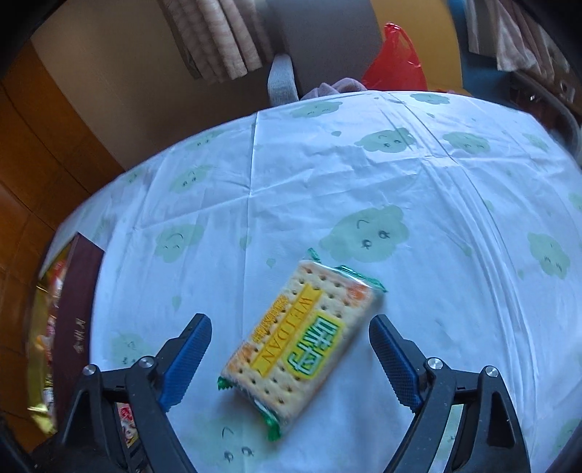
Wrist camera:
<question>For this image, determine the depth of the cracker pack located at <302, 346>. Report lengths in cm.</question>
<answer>11.1 centimeters.</answer>
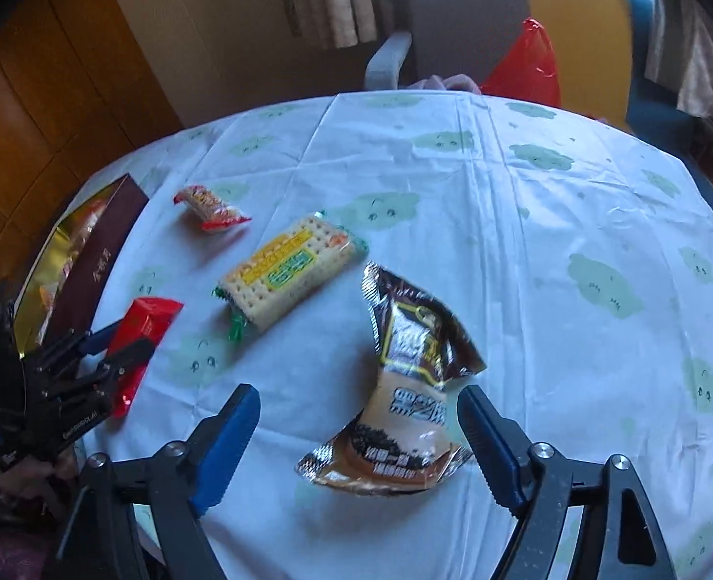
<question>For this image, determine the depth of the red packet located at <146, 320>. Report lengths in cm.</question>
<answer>19.9 centimeters.</answer>
